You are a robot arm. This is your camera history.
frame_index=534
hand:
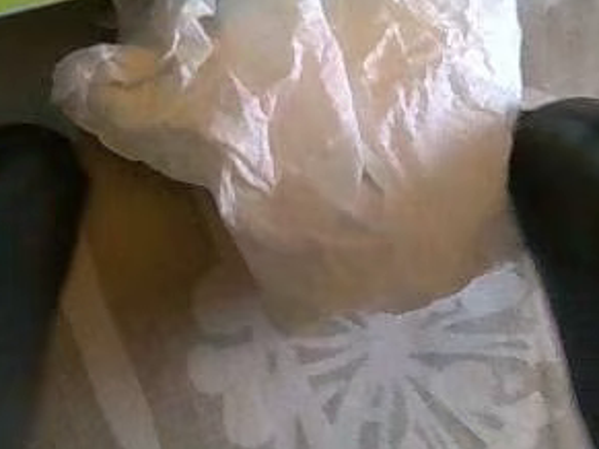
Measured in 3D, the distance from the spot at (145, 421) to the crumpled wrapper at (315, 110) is 45 mm.
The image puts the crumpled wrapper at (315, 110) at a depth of 90 mm.
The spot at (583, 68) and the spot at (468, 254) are 48 mm apart.
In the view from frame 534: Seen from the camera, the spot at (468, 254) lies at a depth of 99 mm.
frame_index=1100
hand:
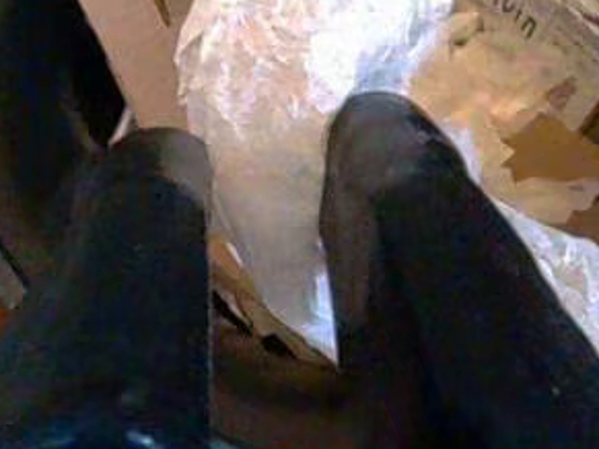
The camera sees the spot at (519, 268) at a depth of 66 mm.
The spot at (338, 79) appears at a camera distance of 101 mm.
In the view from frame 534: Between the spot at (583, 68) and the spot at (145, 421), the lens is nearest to the spot at (145, 421).
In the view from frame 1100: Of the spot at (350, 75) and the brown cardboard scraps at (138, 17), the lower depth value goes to the spot at (350, 75).
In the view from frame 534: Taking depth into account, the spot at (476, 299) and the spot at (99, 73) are 59 mm apart.
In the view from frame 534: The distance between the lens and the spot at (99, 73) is 90 mm.
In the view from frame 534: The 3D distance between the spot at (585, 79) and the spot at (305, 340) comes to 61 mm.
